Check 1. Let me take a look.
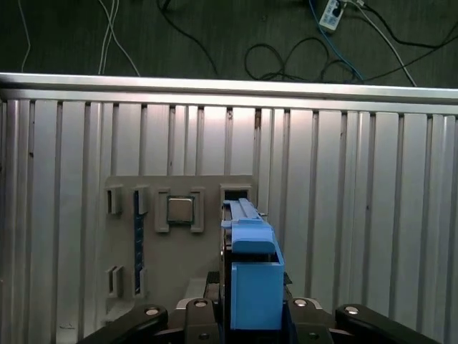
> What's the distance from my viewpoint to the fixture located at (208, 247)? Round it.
39 centimeters
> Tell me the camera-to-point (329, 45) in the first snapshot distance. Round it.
123 centimeters
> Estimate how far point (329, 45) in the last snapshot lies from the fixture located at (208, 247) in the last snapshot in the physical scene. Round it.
117 centimeters
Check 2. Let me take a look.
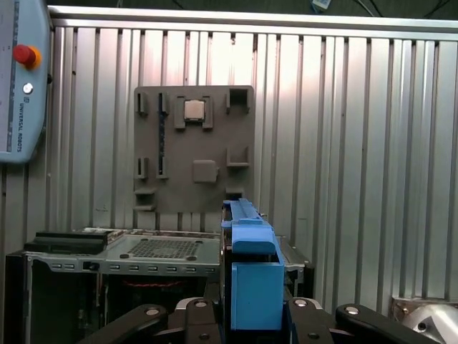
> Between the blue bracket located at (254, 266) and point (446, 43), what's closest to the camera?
The blue bracket located at (254, 266)
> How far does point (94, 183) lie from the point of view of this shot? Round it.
50 centimeters
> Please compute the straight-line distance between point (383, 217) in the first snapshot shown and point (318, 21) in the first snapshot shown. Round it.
110 centimeters
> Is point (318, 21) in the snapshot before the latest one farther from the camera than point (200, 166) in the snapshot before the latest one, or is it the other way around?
Point (318, 21) in the snapshot before the latest one
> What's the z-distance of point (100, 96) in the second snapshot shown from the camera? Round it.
50 centimeters
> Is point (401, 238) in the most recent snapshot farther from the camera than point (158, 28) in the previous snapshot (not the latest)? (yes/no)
No
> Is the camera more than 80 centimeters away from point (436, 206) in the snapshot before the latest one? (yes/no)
No
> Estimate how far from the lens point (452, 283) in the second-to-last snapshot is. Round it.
40 centimeters
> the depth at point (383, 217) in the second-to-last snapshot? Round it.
40 centimeters
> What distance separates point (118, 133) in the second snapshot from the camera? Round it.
50 centimeters
